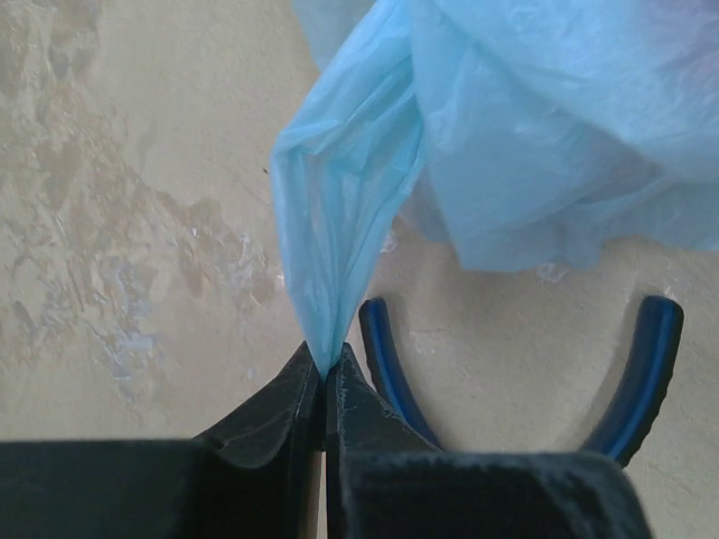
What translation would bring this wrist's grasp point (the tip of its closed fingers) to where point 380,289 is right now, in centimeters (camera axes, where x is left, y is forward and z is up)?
(-1.8, 6.0, 1.7)

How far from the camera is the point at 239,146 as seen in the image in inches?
8.41

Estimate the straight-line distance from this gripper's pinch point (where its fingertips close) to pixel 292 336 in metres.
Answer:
0.080

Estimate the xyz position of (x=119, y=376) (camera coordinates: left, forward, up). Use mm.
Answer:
(131, 260, -58)

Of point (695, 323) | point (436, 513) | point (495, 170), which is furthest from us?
point (695, 323)

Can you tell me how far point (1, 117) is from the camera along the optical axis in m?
0.248

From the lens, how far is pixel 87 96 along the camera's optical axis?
0.757ft

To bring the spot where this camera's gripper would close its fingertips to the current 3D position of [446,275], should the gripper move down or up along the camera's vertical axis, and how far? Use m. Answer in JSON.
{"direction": "up", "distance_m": 0.023}

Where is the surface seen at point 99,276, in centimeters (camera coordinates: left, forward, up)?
(13.6, 25.0, -0.4)

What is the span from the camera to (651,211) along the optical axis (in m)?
0.166

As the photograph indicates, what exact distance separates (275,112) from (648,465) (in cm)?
21.0

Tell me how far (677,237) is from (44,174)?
29.0 cm

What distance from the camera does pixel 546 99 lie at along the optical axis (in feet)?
0.439

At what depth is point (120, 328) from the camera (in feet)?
0.830

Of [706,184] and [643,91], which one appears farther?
[706,184]

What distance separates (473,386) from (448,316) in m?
0.032

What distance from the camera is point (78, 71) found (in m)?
0.229

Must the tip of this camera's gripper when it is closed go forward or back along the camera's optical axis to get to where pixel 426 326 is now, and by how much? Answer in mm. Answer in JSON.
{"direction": "forward", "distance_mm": 58}

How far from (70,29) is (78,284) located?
4.97 inches

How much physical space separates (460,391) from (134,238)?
0.173 metres

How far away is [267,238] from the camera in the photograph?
21.8 cm

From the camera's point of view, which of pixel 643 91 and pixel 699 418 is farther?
pixel 699 418

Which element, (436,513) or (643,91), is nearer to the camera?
(436,513)

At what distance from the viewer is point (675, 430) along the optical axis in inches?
7.30

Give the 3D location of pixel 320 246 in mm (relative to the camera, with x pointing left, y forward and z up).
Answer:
(11, 132, 6)

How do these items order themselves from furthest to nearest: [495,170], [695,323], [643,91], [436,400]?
[436,400]
[695,323]
[495,170]
[643,91]

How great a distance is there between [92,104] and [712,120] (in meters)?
0.248
